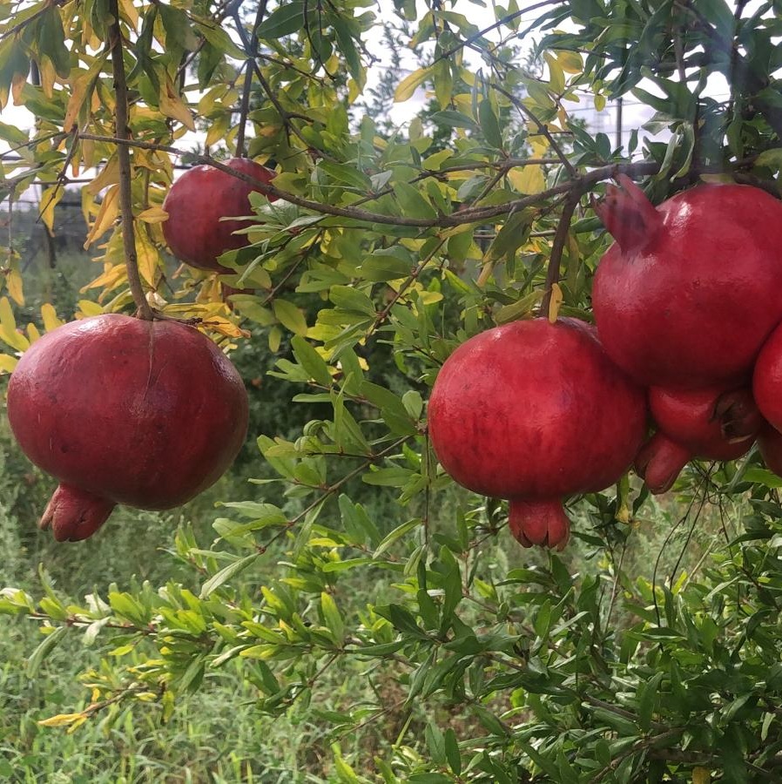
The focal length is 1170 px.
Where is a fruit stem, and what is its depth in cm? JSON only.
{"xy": [559, 246], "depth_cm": 46.3}
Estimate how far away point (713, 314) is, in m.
0.40
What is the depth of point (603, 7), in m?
0.56
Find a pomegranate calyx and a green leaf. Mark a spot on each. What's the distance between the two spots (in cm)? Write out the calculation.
Pomegranate calyx: pixel (75, 513), depth ~ 52.7 cm
Green leaf: pixel (54, 42), depth ~ 53.9 cm
Difference in the image plane ~ 21.6 cm
Depth difference = 53.9 - 52.7 = 1.2 cm
Straight-line distance = sqrt(difference in the image plane**2 + depth difference**2) = sqrt(21.6**2 + 1.2**2) = 21.6 cm
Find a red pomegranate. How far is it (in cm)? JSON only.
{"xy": [124, 417], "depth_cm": 49.7}
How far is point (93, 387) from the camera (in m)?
0.49
